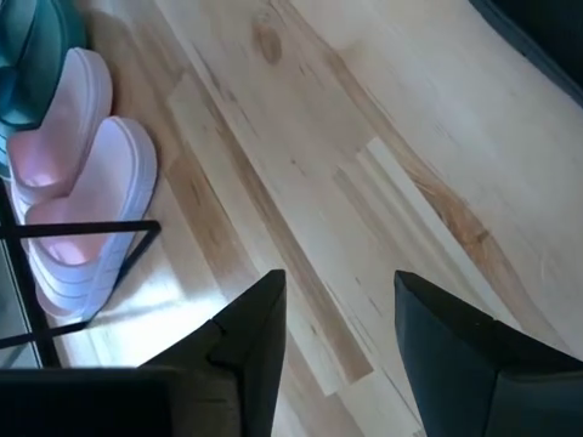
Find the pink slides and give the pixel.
(78,206)

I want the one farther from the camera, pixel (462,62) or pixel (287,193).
pixel (287,193)

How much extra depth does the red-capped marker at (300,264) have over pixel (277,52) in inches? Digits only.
no red-capped marker in this image

